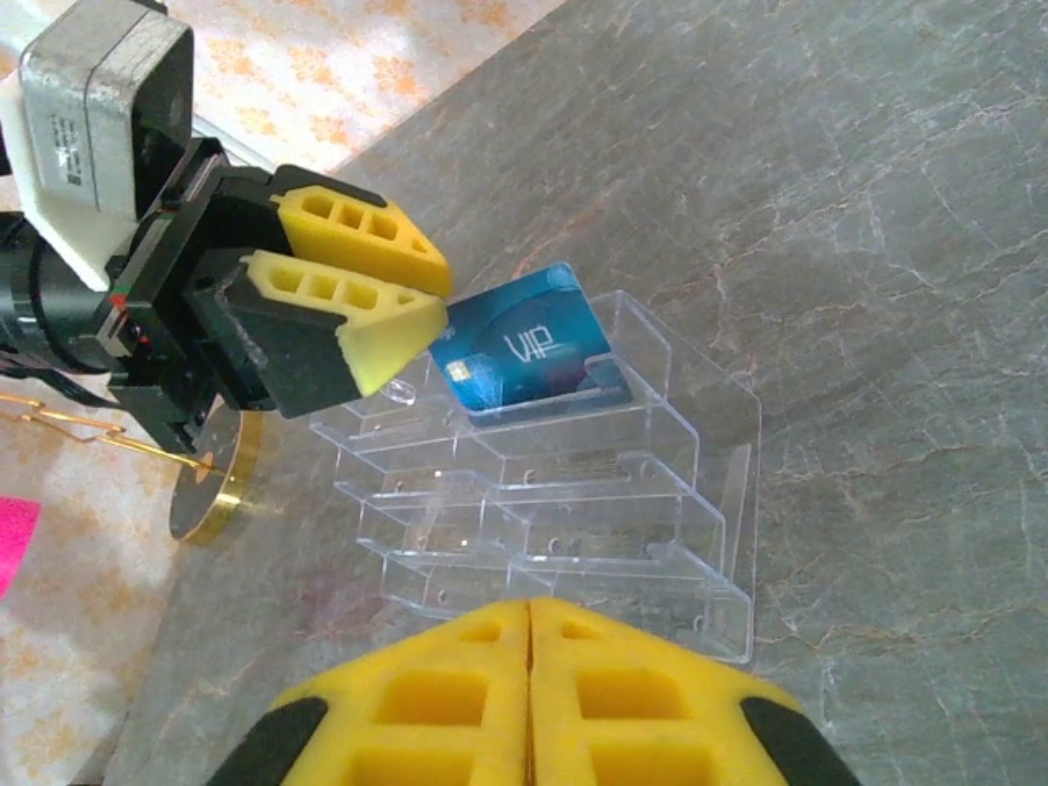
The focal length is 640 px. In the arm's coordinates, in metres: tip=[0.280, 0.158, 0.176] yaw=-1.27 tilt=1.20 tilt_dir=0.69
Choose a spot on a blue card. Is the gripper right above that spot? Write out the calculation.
Blue card: at (524, 351)
Going straight down, the gripper lands at: (907, 717)
Offset right in the picture ≈ -0.065 m
Offset up in the picture ≈ 0.119 m
Picture right, in the arm's axes = (cos(yaw), sin(yaw)) = (cos(-1.27), sin(-1.27)) = (0.296, -0.955)
Picture up, in the arm's axes = (-sin(yaw), cos(yaw)) = (0.955, 0.296)
Move = offset right · picture right + offset up · picture up = -0.065 · (0.296, -0.955) + 0.119 · (0.955, 0.296) = (0.094, 0.097) m
Target = tip + move = (0.280, 0.158) + (0.094, 0.097) = (0.374, 0.255) m
Distance to move = √(0.094² + 0.097²) = 0.135 m
Lined up (within 0.02 m)? 0.135 ≥ 0.02, so no
